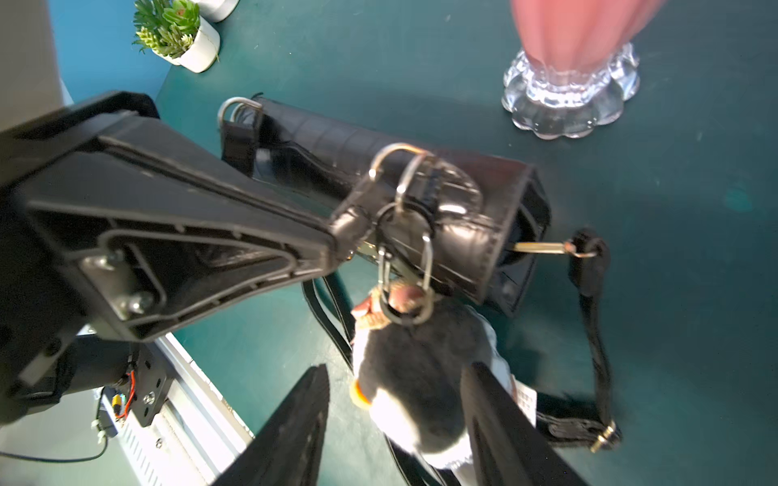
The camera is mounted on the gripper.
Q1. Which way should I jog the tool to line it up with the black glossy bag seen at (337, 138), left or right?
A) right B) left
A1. B)

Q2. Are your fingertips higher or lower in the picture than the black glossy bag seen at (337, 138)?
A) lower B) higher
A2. A)

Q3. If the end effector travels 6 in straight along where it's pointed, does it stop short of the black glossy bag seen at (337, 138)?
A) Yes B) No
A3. B)

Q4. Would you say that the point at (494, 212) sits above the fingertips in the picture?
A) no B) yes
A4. B)

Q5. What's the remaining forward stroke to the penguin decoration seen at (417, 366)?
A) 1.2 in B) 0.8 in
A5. B)

